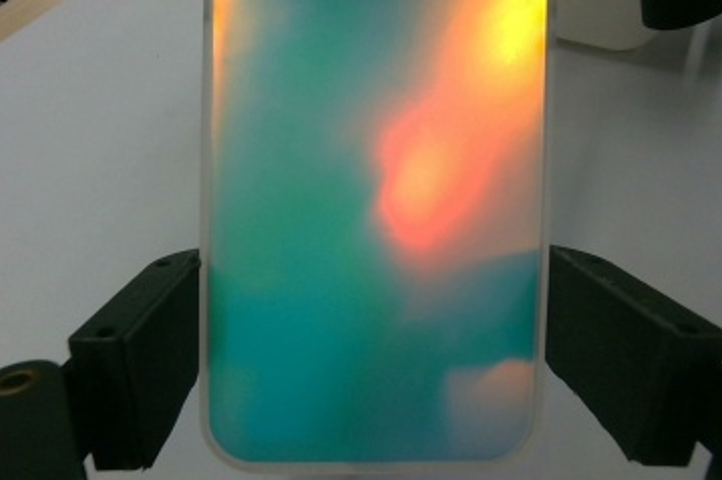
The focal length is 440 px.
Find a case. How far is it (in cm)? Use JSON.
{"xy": [373, 252], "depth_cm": 9.1}
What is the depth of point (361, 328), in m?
0.09
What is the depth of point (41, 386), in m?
0.06
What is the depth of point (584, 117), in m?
0.23
